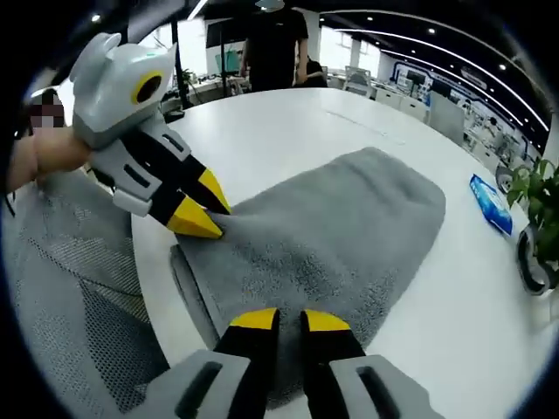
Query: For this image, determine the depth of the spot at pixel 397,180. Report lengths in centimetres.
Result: Roughly 22.2 centimetres.
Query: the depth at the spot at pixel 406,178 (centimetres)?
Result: Roughly 22.0 centimetres.
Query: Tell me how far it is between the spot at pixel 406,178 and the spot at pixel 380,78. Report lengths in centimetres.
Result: Roughly 584.1 centimetres.
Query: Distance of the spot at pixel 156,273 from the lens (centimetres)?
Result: Roughly 14.8 centimetres.
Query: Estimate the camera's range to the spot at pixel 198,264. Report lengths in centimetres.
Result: Roughly 14.4 centimetres.
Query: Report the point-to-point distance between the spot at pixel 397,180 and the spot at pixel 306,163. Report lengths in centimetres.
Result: Roughly 13.9 centimetres.
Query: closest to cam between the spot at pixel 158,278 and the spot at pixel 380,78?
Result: The spot at pixel 158,278.
